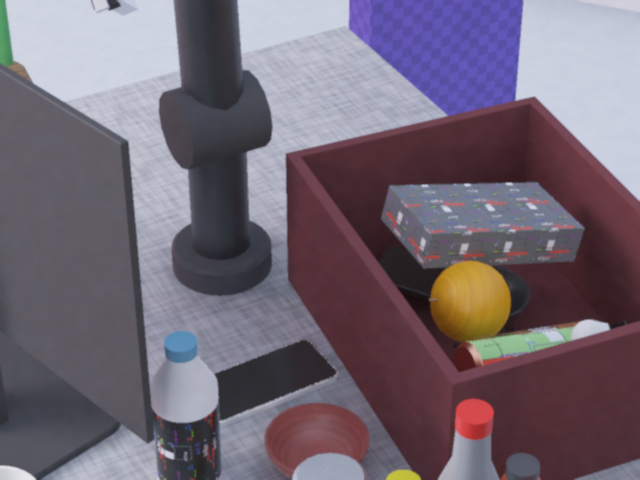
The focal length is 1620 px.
In this image, the depth of the bowl at pixel [314, 435] is roughly 1.6 m.
The estimated depth of the point at [233, 25] from the camera is 1.6 m.
In the real scene, the bottle at pixel [185, 413] and the bowl at pixel [314, 435] are separated by 0.2 m, point to point.
The distance from the camera to the phone at pixel [271, 380] is 1.7 m.
